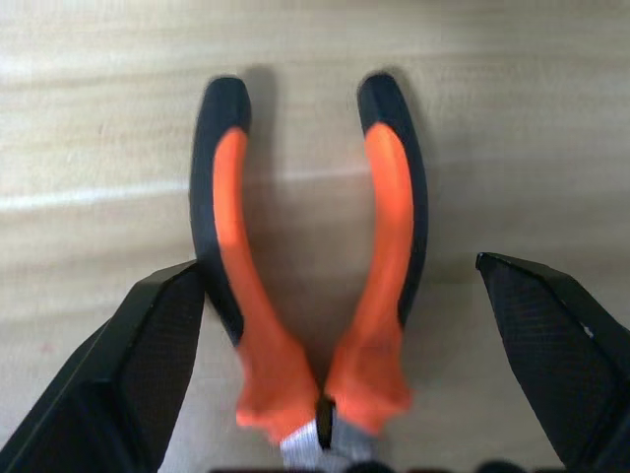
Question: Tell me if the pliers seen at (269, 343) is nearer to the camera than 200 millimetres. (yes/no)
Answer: Yes

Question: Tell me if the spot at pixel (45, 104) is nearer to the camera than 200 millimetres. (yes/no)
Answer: Yes

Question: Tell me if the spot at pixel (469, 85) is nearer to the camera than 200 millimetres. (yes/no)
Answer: Yes

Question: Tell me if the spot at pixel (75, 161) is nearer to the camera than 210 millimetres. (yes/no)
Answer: Yes

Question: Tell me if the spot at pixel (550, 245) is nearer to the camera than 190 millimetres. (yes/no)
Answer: Yes

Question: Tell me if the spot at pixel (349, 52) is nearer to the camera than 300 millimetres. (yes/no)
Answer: Yes

